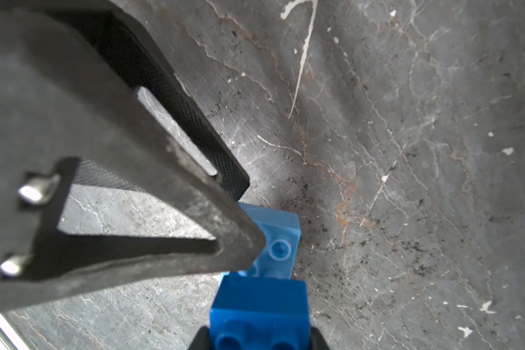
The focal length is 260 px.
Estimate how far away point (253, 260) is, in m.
0.094
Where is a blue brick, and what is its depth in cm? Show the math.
Position in the image: (259, 316)
Edge pixels: (212, 340), (308, 342)
Span in pixels = sqrt((308 - 212)^2 + (342 - 340)^2) = 96 px
True span: about 3.0 cm
Depth = focal length * true span / span in pixels = 260 * 3.0 / 96 = 8.1 cm
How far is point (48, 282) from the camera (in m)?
0.068
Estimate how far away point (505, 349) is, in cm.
20.9
